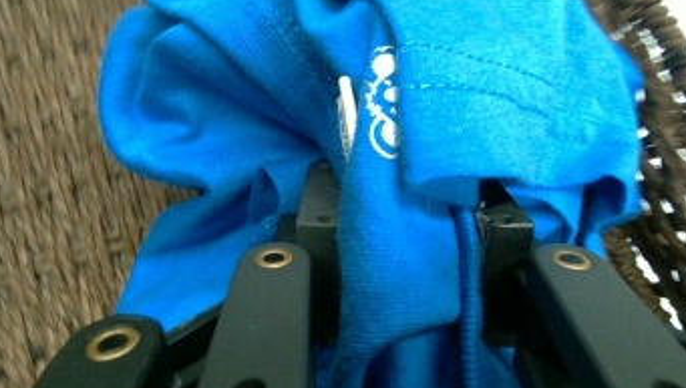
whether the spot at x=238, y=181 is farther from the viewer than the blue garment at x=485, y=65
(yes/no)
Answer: Yes.
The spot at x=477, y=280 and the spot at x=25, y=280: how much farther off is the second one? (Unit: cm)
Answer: 6
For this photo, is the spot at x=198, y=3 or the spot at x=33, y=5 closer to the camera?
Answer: spot at x=198, y=3
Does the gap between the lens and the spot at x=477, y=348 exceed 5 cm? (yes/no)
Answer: Yes.
